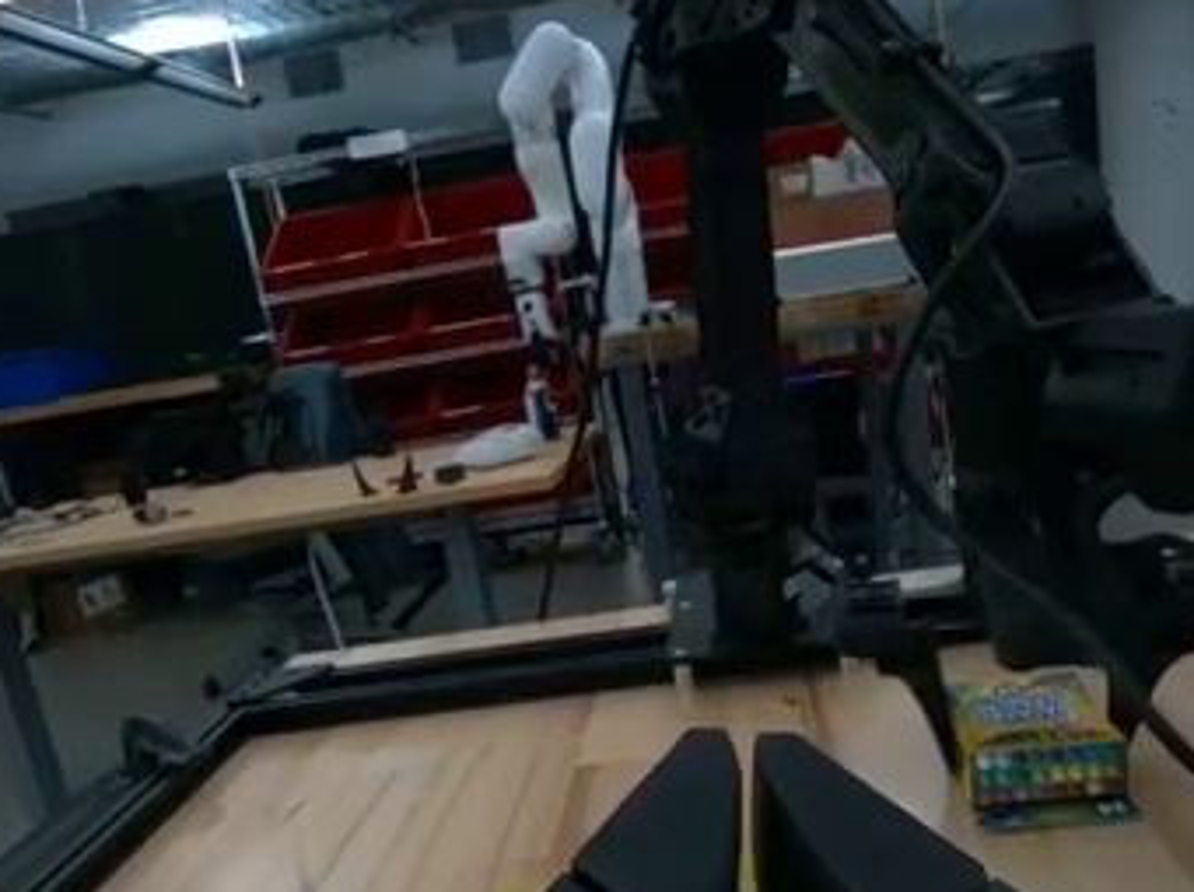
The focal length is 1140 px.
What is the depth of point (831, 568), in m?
0.779
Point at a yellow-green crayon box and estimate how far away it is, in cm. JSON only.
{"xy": [1041, 743], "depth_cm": 52.7}
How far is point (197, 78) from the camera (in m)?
5.081
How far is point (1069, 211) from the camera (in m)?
0.439
